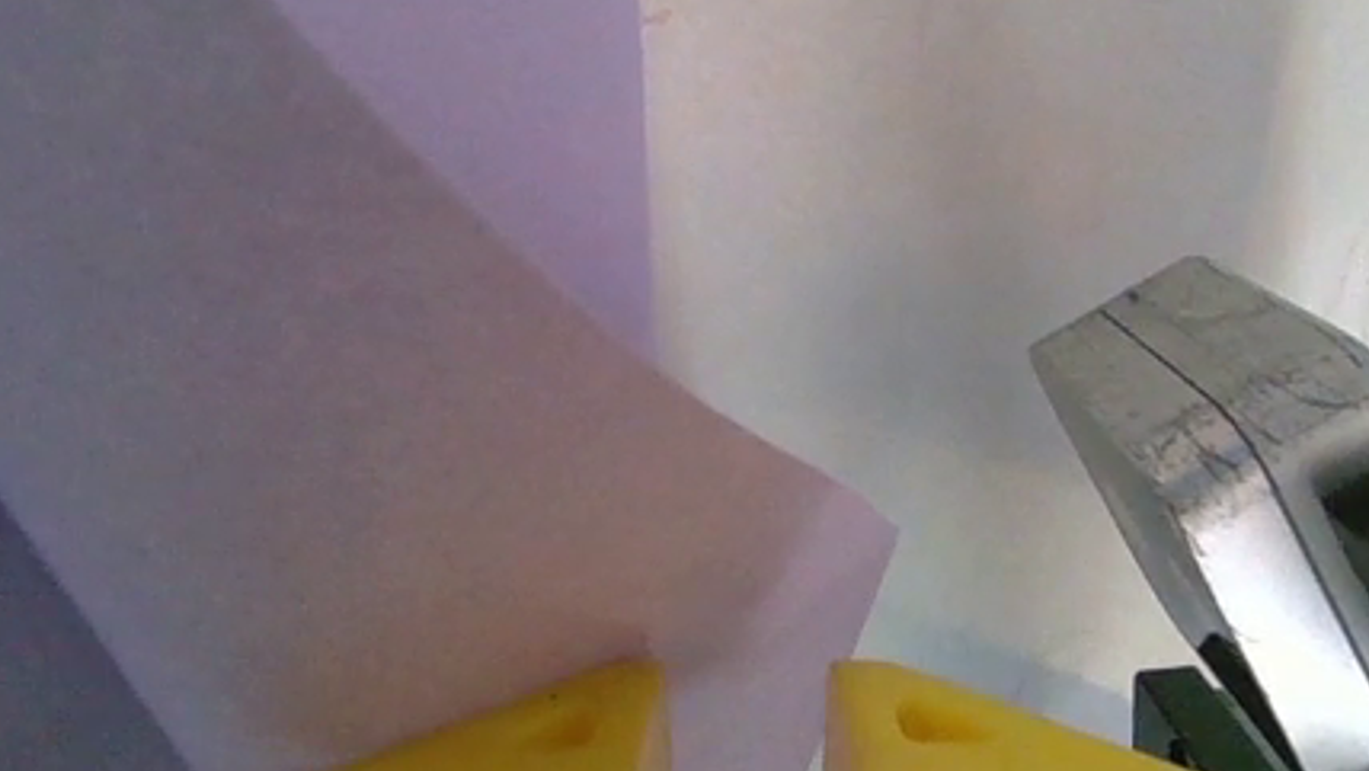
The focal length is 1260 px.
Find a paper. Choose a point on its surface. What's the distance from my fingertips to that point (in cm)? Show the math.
Where the fingertips would meet: at (745, 725), depth ≈ 9.4 cm
Paper: at (343, 481), depth ≈ 7.4 cm
Forward = object depth - fingertip depth = 7.4 - 9.4 = -2.0 cm
Right of the fingertips ≈ -2.4 cm
Down from the fingertips ≈ -2.2 cm
Straight-line distance = √(forward² + right² + down²) = √((-2.0)² + (-2.4)² + (-2.2)²) = 3.8 cm
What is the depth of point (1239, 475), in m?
0.11
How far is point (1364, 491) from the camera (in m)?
0.10
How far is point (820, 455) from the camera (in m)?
0.15
